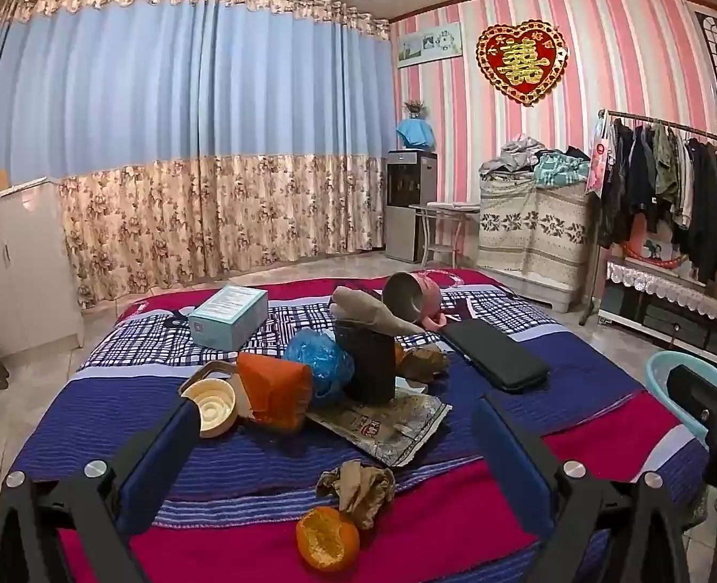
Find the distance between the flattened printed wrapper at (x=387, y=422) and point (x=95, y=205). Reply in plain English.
Taking depth into account, the flattened printed wrapper at (x=387, y=422) and point (x=95, y=205) are 232 cm apart.

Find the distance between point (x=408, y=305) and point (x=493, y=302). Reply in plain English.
Taking depth into account, point (x=408, y=305) and point (x=493, y=302) are 18 cm apart.

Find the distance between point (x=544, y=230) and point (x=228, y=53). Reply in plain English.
Taking depth into account, point (x=544, y=230) and point (x=228, y=53) are 255 cm apart.

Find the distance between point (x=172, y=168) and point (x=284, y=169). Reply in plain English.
Taking depth into account, point (x=172, y=168) and point (x=284, y=169) are 91 cm apart.

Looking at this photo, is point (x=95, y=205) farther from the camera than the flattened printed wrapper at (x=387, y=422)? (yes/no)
Yes.

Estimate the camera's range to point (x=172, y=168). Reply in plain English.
The depth of point (x=172, y=168) is 192 cm.

